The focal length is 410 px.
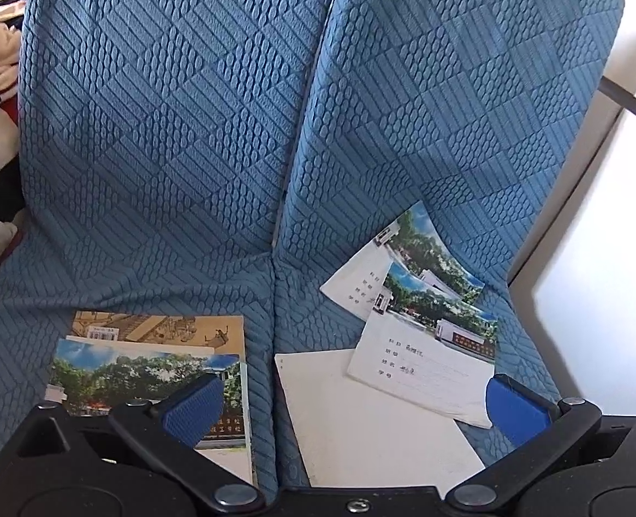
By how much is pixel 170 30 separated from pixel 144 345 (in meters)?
0.321

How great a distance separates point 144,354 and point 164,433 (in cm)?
29.4

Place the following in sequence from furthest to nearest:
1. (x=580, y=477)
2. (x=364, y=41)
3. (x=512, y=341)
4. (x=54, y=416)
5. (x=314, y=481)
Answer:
(x=512, y=341), (x=364, y=41), (x=314, y=481), (x=54, y=416), (x=580, y=477)

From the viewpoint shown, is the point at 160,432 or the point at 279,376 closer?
the point at 160,432

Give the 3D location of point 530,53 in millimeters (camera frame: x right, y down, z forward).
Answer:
(246, -250, 396)

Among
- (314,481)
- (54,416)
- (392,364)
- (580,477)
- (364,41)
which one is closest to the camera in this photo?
(580,477)

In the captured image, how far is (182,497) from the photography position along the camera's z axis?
0.056 m

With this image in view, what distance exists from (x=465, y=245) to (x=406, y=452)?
0.335 metres

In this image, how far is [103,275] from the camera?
0.446 metres

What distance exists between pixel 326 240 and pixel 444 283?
0.610ft

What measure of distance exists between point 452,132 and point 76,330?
0.478 metres

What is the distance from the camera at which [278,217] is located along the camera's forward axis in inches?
20.10

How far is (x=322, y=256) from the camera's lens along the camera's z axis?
0.535 m

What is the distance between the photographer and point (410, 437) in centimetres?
36.7

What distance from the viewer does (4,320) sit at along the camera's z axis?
353 mm

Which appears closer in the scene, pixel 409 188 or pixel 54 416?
pixel 54 416

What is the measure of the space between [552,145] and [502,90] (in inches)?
4.49

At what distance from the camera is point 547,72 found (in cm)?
41.1

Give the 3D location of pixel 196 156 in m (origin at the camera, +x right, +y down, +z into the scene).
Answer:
(-0.144, -0.120, 0.459)

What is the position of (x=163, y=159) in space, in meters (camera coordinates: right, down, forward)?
(-0.186, -0.119, 0.457)

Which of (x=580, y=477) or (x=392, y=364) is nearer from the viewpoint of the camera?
(x=580, y=477)

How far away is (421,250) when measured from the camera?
575 millimetres

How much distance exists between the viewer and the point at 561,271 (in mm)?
585
